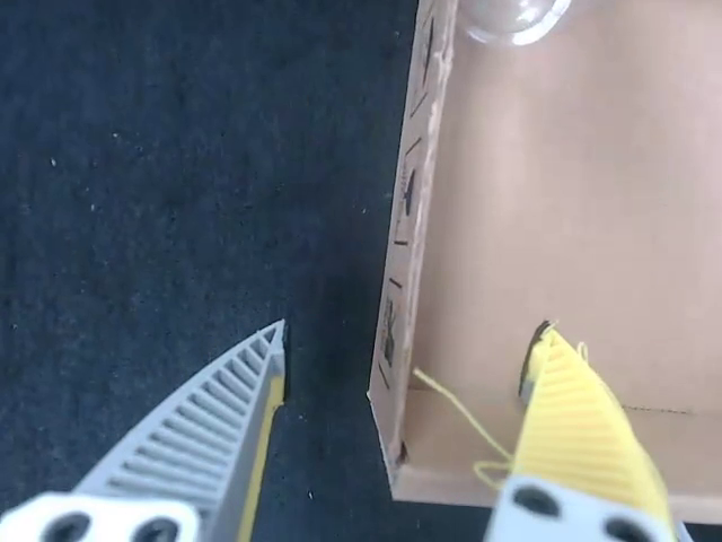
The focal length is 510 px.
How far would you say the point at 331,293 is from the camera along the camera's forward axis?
0.15 m

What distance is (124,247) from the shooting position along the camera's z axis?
0.15 m

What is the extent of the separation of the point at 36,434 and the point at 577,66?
188 mm

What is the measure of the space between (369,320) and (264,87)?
0.07 m

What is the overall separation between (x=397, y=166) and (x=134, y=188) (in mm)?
75

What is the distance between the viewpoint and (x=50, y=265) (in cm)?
14.5

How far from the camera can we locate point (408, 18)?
5.78 inches

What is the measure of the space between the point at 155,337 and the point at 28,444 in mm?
47

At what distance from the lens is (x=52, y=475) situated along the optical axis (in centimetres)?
14.7

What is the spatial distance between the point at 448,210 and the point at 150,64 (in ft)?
0.31

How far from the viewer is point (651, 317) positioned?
15.4cm

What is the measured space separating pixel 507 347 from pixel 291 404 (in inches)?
2.58

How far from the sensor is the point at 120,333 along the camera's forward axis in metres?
0.15

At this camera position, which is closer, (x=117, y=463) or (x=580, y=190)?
(x=117, y=463)

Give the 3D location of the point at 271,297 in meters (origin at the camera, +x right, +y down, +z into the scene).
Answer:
(-0.022, 0.009, 0.148)

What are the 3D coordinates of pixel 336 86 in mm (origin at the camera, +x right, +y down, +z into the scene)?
(-3, -51, 146)

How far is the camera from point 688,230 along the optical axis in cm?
15.3

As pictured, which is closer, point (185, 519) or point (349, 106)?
point (185, 519)

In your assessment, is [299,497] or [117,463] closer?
[117,463]

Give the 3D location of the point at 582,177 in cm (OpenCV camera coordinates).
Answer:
(6.9, -2.5, 15.1)

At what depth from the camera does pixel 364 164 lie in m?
0.15
